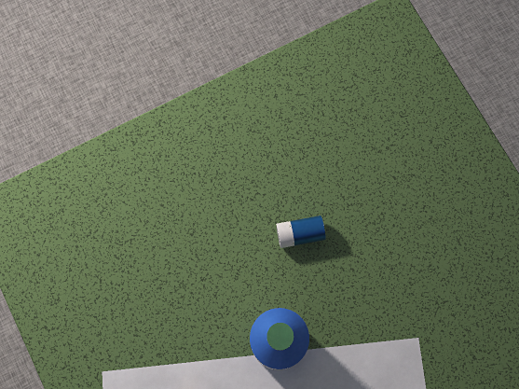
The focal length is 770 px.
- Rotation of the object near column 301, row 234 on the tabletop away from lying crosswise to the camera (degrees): 11
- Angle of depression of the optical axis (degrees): 77
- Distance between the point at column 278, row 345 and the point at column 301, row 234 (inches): 7
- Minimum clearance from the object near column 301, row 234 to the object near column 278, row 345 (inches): 3
